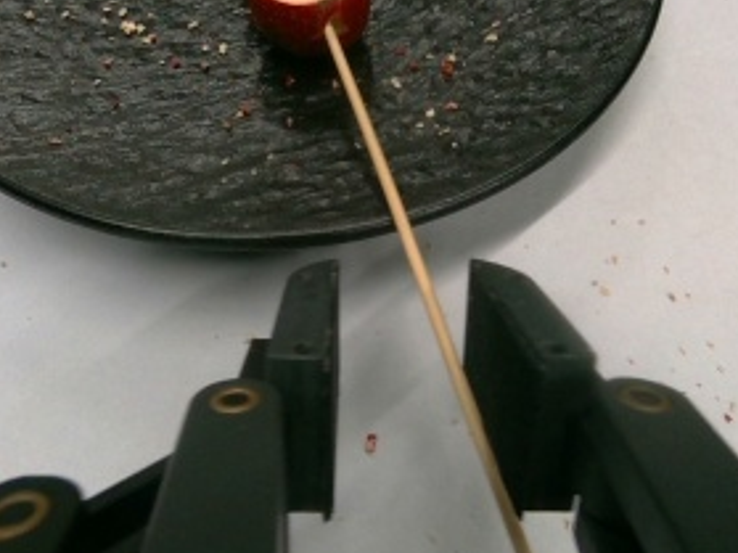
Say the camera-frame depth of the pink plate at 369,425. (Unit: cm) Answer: This photo doesn't show any pink plate.
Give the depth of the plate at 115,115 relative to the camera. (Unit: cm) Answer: Maybe 13 cm.
